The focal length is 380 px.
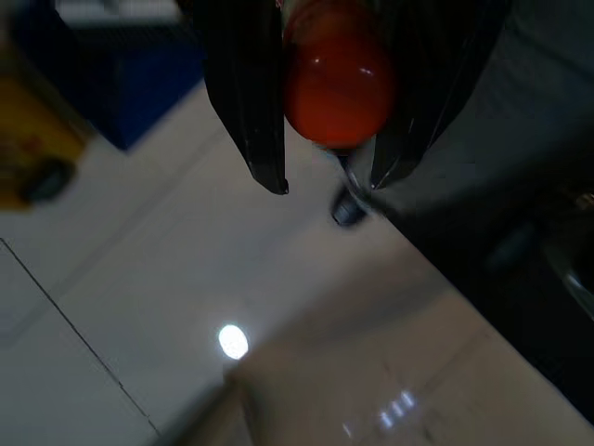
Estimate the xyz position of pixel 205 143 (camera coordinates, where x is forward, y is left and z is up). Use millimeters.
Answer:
(686, 167, 137)

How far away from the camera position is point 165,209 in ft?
2.258

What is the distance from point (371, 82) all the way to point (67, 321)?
0.797 metres

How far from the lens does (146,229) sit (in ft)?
2.265

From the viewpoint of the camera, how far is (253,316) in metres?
0.681

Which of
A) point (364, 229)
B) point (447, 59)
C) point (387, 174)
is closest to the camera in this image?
point (447, 59)

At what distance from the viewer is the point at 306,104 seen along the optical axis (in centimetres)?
7.7

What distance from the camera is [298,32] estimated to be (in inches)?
3.13

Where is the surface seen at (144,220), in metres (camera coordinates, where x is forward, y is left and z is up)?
(0.690, 0.281, -0.004)

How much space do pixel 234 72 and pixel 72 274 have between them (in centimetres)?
76.8

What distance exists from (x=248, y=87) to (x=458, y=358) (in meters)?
0.747

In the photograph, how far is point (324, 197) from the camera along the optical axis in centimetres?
66.5

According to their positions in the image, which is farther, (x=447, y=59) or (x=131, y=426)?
(x=131, y=426)

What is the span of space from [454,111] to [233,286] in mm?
640

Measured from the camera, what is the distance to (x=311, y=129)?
8.1 cm

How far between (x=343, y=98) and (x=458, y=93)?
0.070 feet

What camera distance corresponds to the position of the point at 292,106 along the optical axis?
3.09 inches

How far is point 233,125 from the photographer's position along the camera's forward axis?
0.249ft

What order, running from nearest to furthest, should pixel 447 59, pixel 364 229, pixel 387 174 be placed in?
pixel 447 59 → pixel 387 174 → pixel 364 229

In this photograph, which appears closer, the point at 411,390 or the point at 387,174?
the point at 387,174

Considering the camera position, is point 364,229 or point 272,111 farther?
point 364,229

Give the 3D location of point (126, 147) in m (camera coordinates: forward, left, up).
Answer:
(0.683, 0.311, 0.130)
